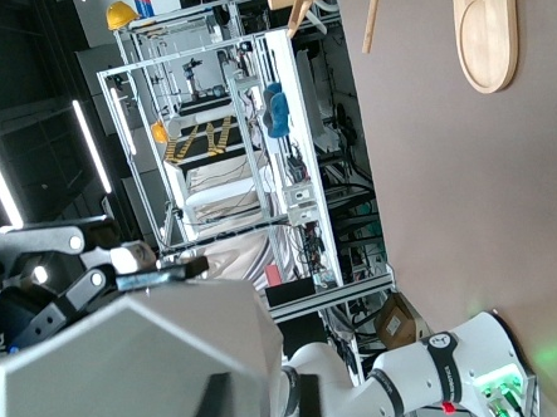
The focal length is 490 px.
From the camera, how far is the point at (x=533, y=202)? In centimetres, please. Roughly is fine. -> 70 cm
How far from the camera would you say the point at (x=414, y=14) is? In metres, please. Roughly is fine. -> 0.93 m
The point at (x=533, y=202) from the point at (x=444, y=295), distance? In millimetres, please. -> 539 mm
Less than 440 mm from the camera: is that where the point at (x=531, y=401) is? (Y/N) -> N
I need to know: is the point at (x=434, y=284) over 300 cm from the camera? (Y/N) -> N
